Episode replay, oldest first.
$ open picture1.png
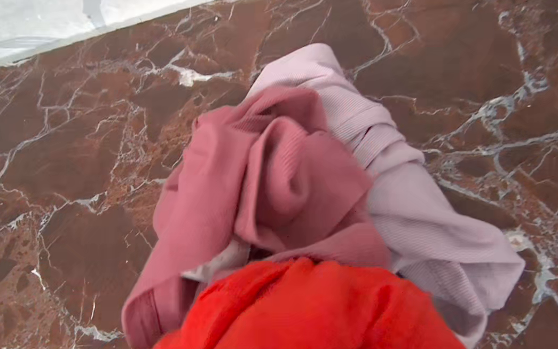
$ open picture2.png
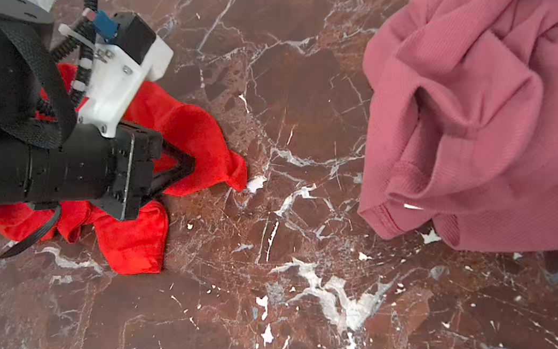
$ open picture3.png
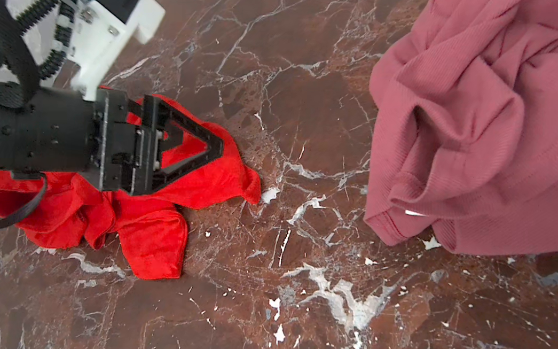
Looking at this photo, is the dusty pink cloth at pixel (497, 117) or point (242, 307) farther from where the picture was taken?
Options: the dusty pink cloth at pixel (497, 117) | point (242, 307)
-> point (242, 307)
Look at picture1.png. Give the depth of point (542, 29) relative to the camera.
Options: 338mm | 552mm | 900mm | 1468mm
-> 338mm
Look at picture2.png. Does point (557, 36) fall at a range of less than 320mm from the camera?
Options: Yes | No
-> Yes
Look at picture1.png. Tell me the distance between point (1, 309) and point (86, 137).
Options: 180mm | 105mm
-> 180mm
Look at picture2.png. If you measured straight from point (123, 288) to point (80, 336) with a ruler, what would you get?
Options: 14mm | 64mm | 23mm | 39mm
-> 64mm
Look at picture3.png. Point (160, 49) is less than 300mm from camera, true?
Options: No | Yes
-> No
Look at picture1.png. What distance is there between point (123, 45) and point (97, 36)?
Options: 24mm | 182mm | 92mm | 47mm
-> 47mm
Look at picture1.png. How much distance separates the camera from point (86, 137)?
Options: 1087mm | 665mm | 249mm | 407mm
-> 407mm
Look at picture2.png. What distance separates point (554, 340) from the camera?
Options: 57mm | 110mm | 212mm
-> 212mm
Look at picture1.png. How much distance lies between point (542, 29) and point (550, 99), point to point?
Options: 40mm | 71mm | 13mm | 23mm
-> 71mm
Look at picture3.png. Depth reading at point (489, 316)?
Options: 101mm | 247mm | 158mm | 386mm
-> 247mm
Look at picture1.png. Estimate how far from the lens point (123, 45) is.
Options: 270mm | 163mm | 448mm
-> 448mm
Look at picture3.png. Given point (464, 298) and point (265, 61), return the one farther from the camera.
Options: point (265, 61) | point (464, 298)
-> point (265, 61)
